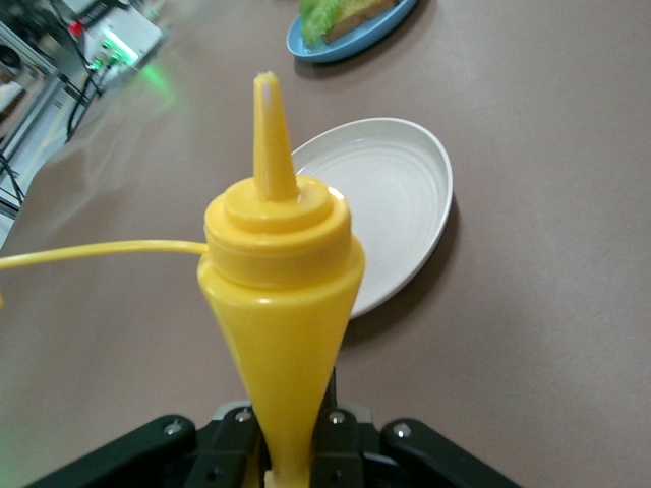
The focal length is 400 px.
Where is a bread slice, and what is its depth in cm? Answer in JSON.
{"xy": [347, 20], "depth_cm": 49.9}
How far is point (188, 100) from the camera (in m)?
0.702
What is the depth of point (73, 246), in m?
0.599
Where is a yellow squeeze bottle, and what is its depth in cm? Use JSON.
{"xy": [281, 269], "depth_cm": 8.3}
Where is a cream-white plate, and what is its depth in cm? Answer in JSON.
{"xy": [388, 165], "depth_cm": 33.7}
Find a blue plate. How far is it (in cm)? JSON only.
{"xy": [373, 29], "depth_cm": 45.6}
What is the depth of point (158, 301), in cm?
40.7
